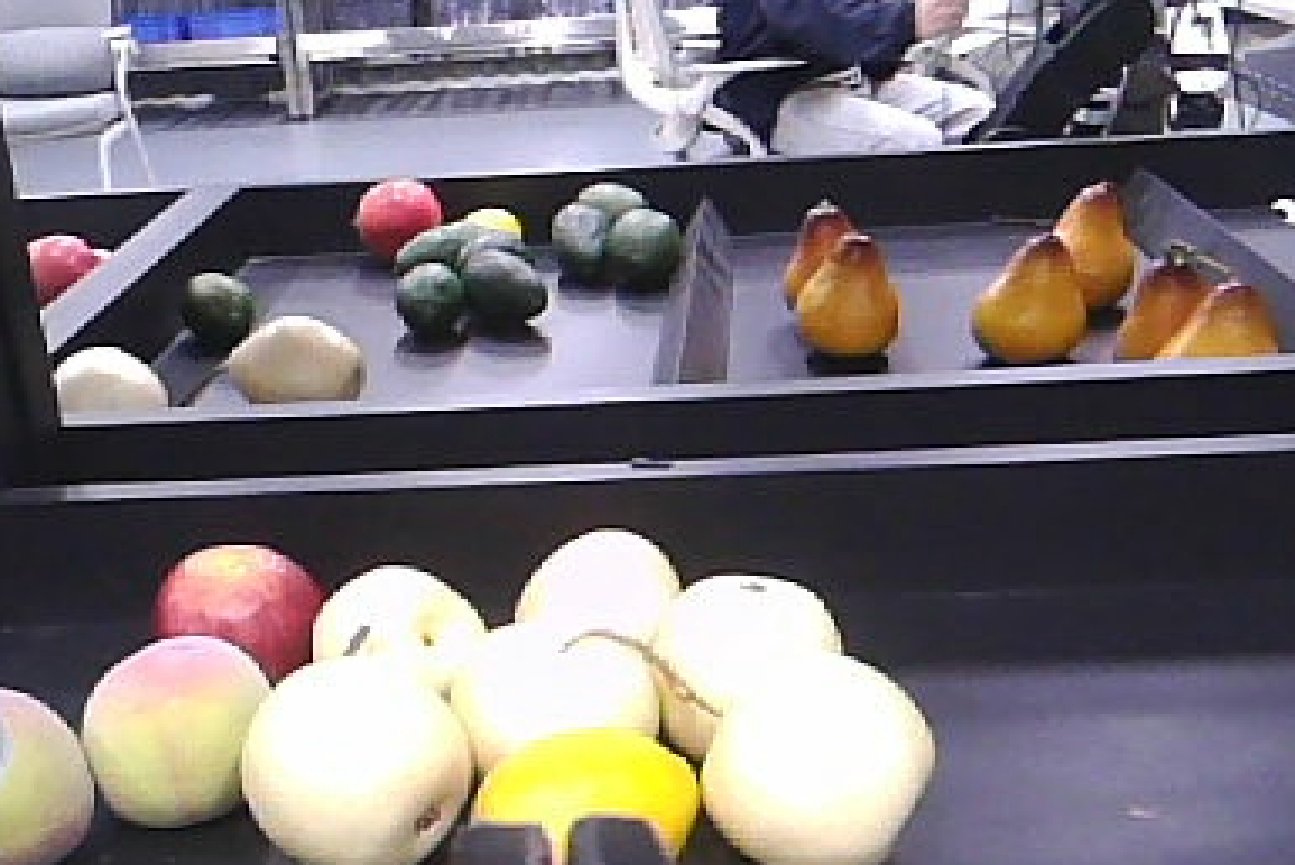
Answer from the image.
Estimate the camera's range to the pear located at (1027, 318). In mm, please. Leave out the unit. 1134
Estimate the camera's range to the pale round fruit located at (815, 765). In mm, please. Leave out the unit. 579
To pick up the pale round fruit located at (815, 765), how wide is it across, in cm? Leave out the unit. 7
